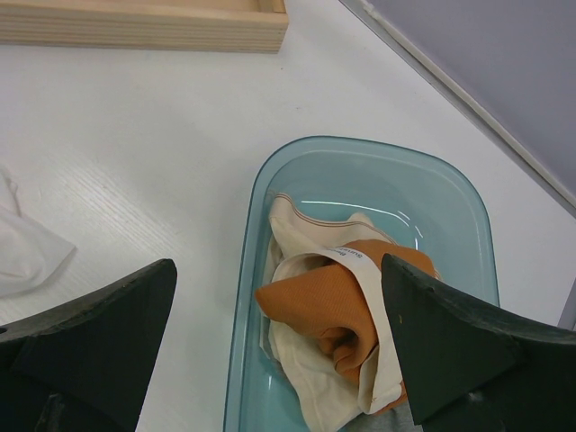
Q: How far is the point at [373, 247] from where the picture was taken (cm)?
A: Depth: 32 centimeters.
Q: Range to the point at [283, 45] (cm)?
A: Depth: 48 centimeters.
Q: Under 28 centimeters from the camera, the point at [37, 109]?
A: No
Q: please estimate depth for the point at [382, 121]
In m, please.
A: Depth: 0.49 meters.
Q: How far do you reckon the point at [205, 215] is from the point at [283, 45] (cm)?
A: They're about 26 centimeters apart.
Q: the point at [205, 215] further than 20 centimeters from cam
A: Yes
